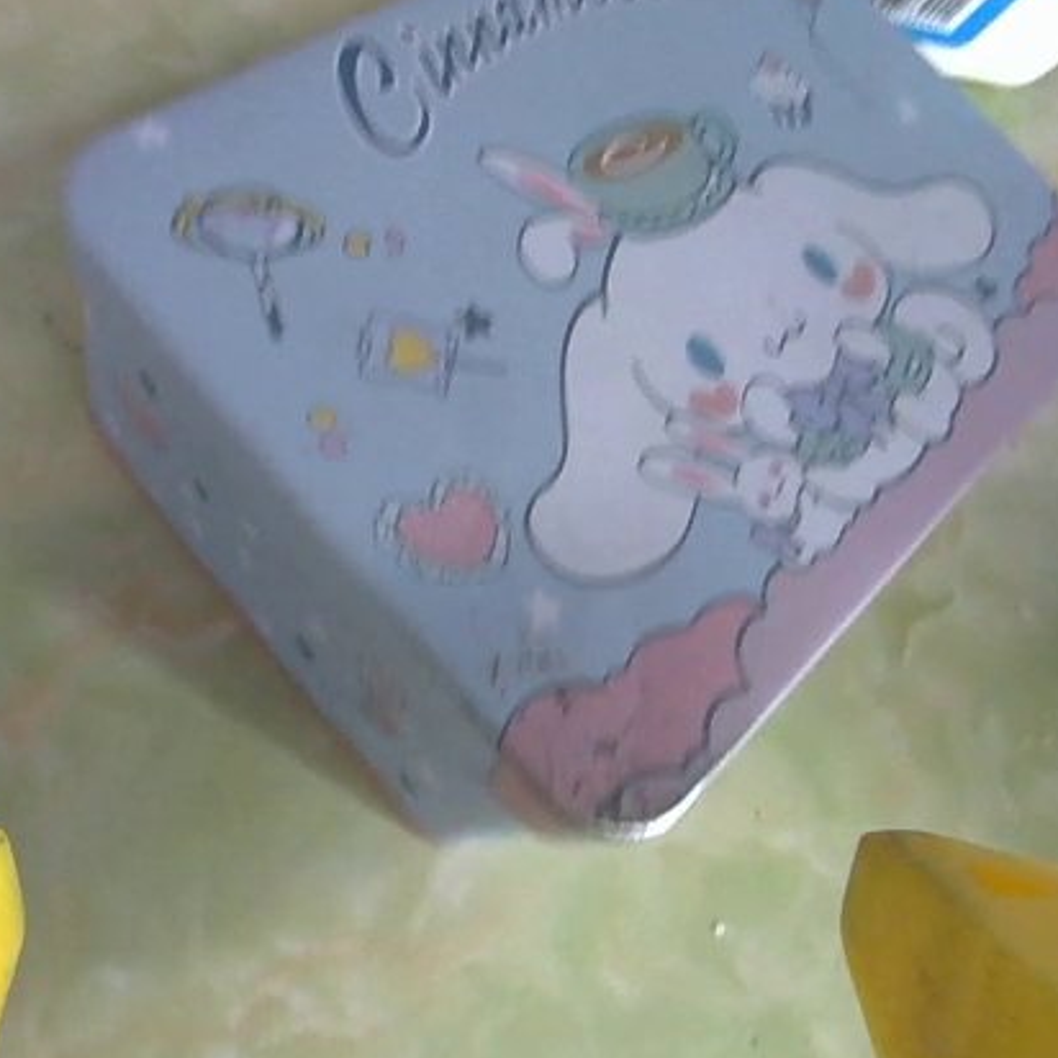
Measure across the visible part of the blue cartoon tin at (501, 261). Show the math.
Actual size ≈ 12.7 cm
Endpoints: (299, 49), (845, 622)
Size in the image = √((845 - 299)² + (622 - 49)²) = 791 px
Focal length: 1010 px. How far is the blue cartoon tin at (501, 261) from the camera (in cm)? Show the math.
Distance from the camera = focal length × actual size / size in the image = 1010 × 12.7 / 791 = 16.2 cm
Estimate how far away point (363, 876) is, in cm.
19.4
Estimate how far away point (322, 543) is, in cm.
13.9
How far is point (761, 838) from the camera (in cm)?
22.0
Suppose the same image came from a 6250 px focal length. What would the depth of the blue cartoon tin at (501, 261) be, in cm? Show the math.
Distance from the camera = focal length × actual size / size in the image = 6250 × 12.7 / 791 = 100.3 cm
